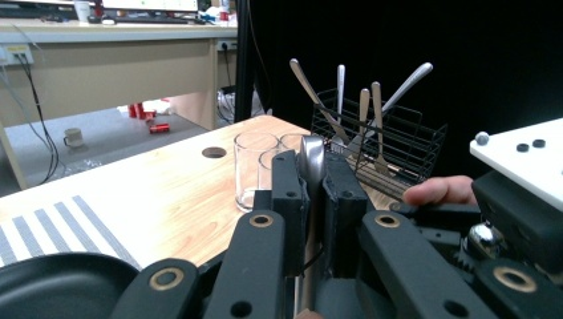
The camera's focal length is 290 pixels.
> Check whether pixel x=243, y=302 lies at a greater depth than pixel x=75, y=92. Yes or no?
no
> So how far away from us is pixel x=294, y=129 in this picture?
The distance between the lens and pixel x=294, y=129 is 72.5 cm.
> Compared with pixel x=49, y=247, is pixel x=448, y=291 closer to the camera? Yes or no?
yes
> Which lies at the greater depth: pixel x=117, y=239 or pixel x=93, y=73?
Between pixel x=117, y=239 and pixel x=93, y=73, the object deeper in the scene is pixel x=93, y=73.
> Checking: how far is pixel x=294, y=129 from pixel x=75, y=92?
From pixel x=294, y=129 to pixel x=75, y=92 it is 127.6 cm.
